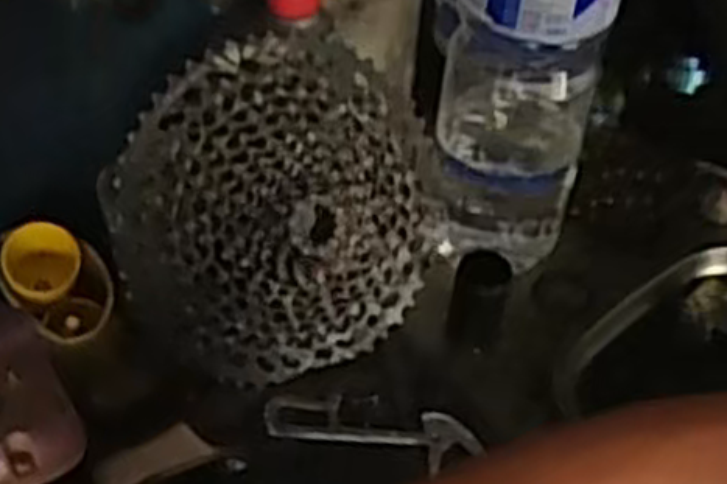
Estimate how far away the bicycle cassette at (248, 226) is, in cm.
65.9
